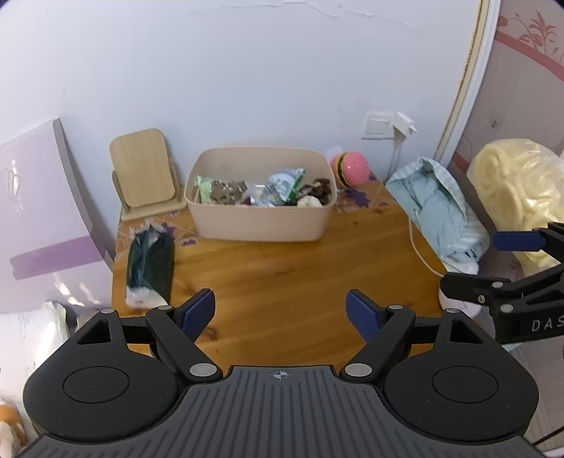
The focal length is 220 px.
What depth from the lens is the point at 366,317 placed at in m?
0.101

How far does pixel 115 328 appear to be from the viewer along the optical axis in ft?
0.212

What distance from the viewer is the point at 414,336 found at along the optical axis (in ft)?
0.249

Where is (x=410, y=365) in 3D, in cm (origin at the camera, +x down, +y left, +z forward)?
(4.2, -4.2, 5.2)

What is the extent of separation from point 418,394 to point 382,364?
1.7 cm

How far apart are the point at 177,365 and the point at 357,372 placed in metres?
0.057

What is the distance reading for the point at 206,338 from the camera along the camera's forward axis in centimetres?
35.9

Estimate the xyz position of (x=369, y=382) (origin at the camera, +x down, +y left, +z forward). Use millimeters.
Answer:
(44, -27, 51)

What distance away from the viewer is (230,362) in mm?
332

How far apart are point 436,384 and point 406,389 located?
10 millimetres

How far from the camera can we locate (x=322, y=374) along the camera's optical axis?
56 millimetres

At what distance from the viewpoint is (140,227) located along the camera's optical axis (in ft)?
1.698

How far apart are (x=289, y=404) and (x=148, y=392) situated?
40 mm

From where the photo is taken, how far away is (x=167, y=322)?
78 mm
